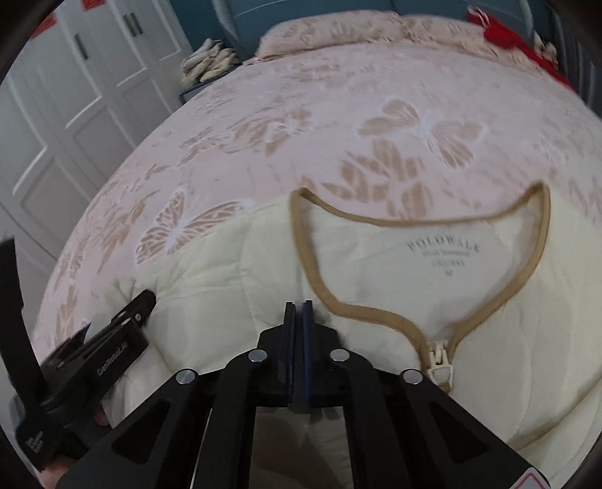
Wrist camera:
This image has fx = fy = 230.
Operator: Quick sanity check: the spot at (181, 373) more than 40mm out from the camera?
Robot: Yep
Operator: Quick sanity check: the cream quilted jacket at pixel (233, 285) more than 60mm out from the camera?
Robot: Yep
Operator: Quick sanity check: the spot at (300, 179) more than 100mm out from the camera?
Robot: Yep
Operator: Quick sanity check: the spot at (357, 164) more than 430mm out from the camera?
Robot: Nope
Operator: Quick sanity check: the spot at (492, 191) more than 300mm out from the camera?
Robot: Nope
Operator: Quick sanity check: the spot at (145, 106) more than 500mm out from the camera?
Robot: Yep
